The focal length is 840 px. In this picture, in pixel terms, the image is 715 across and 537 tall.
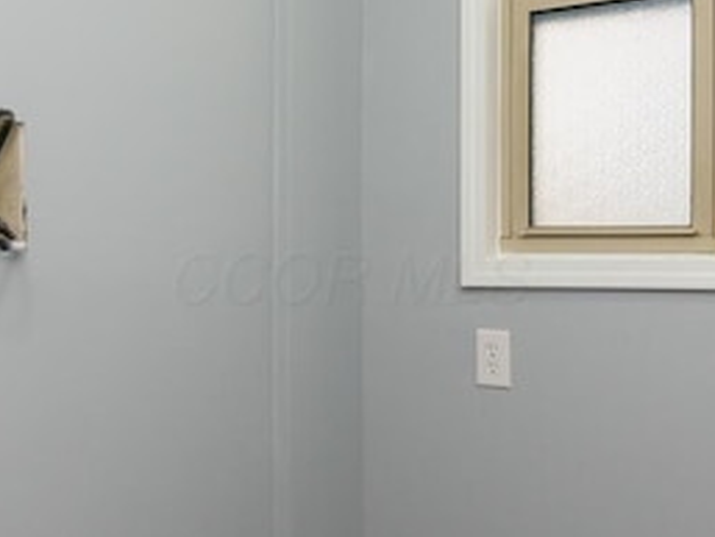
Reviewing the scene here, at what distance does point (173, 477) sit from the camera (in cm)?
161

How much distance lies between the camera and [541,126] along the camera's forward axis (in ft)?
6.41

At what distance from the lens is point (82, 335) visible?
143 centimetres

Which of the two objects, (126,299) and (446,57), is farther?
(446,57)

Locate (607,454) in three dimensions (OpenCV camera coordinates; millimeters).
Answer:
(528, 395, 1766)

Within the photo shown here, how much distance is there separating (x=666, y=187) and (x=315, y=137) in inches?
30.6

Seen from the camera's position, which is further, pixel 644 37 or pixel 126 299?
pixel 644 37

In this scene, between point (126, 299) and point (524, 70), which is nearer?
point (126, 299)

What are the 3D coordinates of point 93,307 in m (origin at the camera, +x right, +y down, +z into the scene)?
(-0.46, 0.07, 1.45)

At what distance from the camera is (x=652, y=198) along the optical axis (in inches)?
71.7

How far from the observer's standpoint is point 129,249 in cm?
151

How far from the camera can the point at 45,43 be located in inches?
53.2

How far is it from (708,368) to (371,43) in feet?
3.53

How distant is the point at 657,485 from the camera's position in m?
1.71

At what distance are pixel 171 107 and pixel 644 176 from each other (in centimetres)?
102

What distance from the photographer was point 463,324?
194cm

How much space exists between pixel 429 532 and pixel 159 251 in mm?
952

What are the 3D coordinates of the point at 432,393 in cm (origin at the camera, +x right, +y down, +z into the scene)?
(18, 30, 198)

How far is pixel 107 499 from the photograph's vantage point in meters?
1.48

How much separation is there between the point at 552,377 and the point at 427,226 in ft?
1.48

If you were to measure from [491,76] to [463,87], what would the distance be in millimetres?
70
